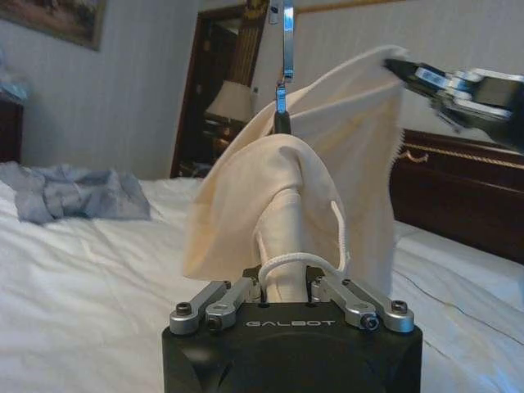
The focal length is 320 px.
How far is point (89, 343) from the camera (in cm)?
52.1
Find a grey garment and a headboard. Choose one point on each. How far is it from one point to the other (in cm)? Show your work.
Grey garment: at (74, 192), depth ≈ 99.4 cm
Headboard: at (458, 197), depth ≈ 169.3 cm
Offset across the image ≈ 161.5 cm
Depth offset = 169.3 − 99.4 = 69.9 cm
Distance = √(offset across the image² + depth offset²) = √(161.5² + 69.9²) = 176.0 cm
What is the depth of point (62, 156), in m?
3.135
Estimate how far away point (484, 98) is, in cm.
28.4
